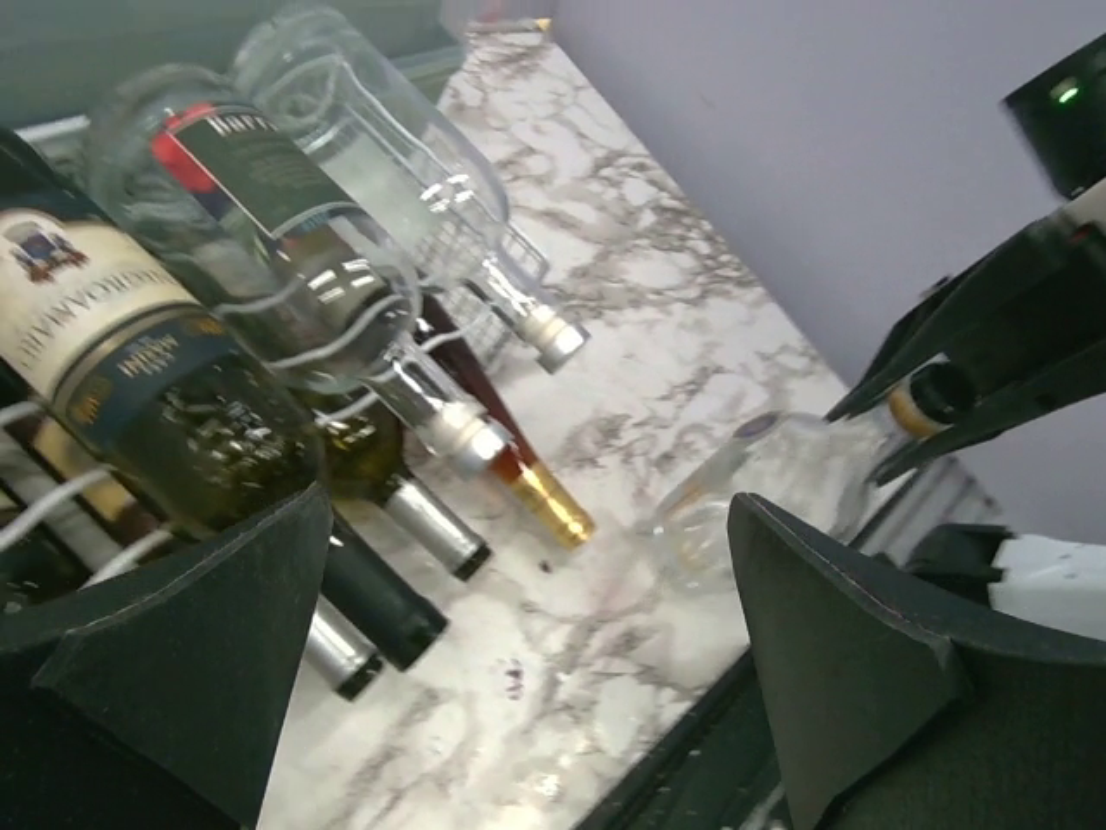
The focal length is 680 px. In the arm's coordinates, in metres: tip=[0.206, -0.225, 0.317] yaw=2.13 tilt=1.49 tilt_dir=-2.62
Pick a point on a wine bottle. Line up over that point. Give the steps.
Wine bottle: pixel (144, 376)
Going straight down, the gripper lands at: (329, 742)
Error right in the picture ≈ -0.112 m
Error up in the picture ≈ 0.092 m
Picture right, in the arm's axes = (cos(yaw), sin(yaw)) = (cos(2.13), sin(2.13)) = (-0.531, 0.848)
Picture up, in the arm's axes = (-sin(yaw), cos(yaw)) = (-0.848, -0.531)
Move = error right × picture right + error up × picture up = -0.112 × (-0.531, 0.848) + 0.092 × (-0.848, -0.531) = (-0.019, -0.144) m
New position = tip + move = (0.206, -0.225) + (-0.019, -0.144) = (0.187, -0.369) m
Distance to move = √((-0.019)² + (-0.144)²) = 0.145 m
Lined up to begin with (within 0.02 m)? 0.145 ≥ 0.02, so no
